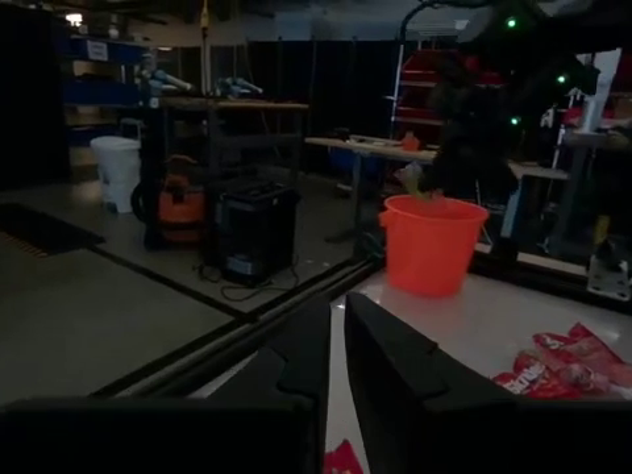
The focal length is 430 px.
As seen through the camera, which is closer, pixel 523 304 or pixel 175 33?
pixel 523 304

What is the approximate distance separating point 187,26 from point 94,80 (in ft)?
3.457

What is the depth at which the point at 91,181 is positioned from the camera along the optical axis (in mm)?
4361

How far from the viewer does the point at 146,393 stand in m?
0.349

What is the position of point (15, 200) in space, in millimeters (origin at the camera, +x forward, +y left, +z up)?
(3739, 2720, 327)

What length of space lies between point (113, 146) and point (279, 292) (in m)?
2.023

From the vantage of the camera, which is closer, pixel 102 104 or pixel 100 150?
pixel 100 150

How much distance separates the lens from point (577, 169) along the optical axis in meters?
2.373

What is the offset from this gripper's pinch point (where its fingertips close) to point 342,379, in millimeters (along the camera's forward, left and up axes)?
(305, -19, -119)

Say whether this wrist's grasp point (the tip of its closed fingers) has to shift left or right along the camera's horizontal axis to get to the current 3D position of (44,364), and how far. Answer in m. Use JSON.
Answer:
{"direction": "left", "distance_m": 1.100}

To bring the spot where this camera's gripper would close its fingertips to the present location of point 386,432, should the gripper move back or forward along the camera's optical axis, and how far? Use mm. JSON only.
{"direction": "back", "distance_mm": 36}

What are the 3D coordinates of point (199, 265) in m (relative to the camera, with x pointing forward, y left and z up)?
(2.724, 0.752, -0.183)

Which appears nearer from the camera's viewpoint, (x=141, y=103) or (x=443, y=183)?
(x=443, y=183)

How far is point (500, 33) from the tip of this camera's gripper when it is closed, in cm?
42.5

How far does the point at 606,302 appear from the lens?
603 mm

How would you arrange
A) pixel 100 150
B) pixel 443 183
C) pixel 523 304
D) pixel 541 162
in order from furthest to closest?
pixel 100 150 → pixel 541 162 → pixel 523 304 → pixel 443 183

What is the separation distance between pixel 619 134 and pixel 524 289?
2113 millimetres

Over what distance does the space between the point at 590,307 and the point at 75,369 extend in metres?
1.752

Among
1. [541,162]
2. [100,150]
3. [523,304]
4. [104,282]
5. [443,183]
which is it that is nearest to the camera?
[443,183]

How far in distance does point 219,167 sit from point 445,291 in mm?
2907

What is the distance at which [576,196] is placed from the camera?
8.220 ft

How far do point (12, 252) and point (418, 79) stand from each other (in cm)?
328.9

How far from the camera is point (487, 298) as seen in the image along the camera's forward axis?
0.614 meters

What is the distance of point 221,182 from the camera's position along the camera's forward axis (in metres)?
2.691

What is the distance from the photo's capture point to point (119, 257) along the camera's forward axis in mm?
2746

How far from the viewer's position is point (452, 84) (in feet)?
1.569

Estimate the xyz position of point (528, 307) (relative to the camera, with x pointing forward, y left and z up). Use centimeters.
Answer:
(59.5, -29.3, -9.8)
